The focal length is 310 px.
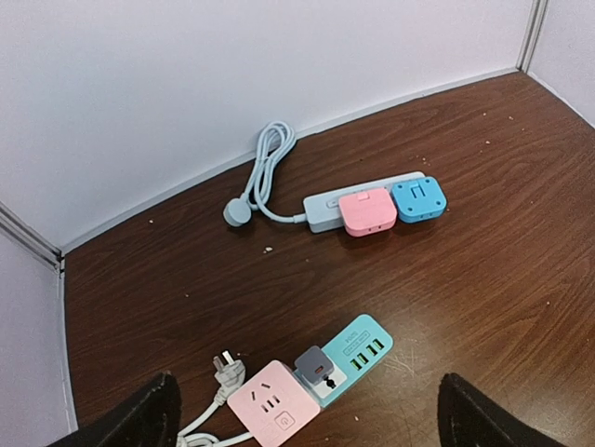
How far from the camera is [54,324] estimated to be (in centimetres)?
38.9

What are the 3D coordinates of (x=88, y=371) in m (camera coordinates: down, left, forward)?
(0.197, 0.311, 0.345)

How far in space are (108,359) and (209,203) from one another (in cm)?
28.1

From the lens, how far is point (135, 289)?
407 millimetres

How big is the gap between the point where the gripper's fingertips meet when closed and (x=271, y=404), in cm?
16.5

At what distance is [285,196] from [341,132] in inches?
6.39

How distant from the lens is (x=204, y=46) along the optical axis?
14.18 inches

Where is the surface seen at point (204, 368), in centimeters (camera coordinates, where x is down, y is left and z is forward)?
(16.1, 12.0, 33.8)

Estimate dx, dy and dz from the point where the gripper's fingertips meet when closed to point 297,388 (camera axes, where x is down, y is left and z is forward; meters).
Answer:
(0.074, 0.008, 0.141)

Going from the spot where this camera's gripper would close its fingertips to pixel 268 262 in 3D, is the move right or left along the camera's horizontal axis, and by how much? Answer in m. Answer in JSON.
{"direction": "left", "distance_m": 0.050}

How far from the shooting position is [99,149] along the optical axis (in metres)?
0.40

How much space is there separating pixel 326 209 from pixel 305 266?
0.08m

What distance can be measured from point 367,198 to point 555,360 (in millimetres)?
321

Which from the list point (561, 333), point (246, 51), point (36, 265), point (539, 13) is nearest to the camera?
point (561, 333)

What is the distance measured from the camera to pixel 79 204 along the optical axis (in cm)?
44.3

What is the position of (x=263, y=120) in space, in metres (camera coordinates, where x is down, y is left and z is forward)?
(-0.186, 0.070, 0.495)

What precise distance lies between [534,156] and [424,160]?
218 millimetres

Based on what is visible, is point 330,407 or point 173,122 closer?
point 330,407

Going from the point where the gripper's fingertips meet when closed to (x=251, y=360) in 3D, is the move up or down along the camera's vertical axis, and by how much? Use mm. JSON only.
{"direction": "down", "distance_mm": 94}

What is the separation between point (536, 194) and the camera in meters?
0.40

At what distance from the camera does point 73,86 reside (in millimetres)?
309

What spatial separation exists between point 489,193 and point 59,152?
655 millimetres

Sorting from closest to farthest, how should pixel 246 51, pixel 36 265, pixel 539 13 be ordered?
pixel 246 51, pixel 36 265, pixel 539 13

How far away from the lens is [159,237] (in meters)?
0.45

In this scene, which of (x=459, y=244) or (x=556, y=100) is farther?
(x=556, y=100)

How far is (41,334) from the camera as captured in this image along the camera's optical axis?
0.35 m

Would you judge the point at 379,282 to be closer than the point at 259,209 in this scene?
Yes
